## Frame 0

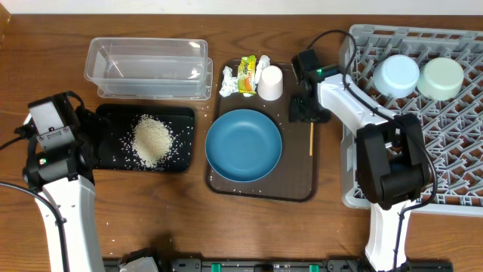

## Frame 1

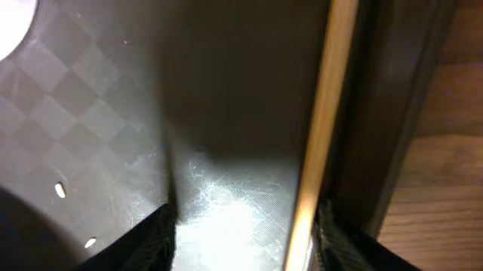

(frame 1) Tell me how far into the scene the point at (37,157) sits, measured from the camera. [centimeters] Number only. 9.2
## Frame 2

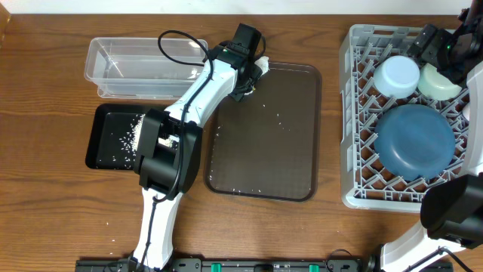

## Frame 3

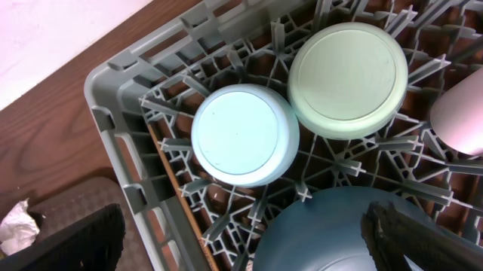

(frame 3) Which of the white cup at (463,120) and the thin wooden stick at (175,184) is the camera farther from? thin wooden stick
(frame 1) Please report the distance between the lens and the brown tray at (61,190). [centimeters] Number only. 9.7
